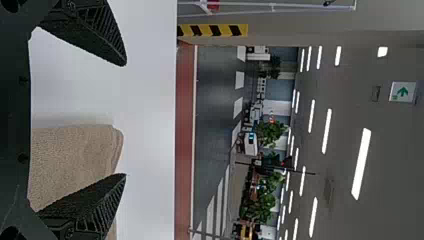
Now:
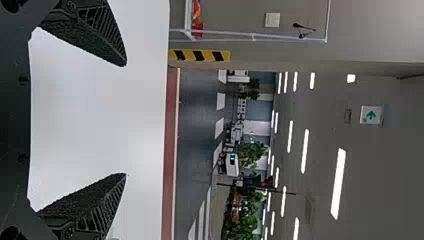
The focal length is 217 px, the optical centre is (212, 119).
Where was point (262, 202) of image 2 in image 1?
[281, 181]
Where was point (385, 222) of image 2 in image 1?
[411, 204]
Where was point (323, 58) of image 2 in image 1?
[351, 28]
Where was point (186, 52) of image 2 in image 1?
[202, 27]
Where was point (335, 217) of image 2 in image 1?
[356, 197]
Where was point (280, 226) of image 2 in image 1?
[298, 205]
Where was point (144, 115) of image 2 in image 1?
[153, 83]
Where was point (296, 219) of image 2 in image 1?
[315, 199]
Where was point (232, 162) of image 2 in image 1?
[251, 142]
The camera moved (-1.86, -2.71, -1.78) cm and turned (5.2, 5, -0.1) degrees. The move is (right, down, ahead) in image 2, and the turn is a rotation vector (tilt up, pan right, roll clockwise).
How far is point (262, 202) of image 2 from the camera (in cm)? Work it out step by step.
Match in image 1: (281, 181)
Lens distortion: small
Corrected for the turn = (281, 181) rotated by (-5.2, -5, 0.1) degrees = (262, 201)
Shift in y = 201 − 202 = -1 px, too small to triangulate
Estimated depth ≈ 1287.3 cm
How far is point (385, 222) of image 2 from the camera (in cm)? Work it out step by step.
Match in image 1: (411, 204)
Lens distortion: small
Corrected for the turn = (411, 204) rotated by (-5.2, -5, 0.1) degrees = (385, 221)
Shift in y = 221 − 222 = -1 px, too small to triangulate
Estimated depth ≈ 254.2 cm
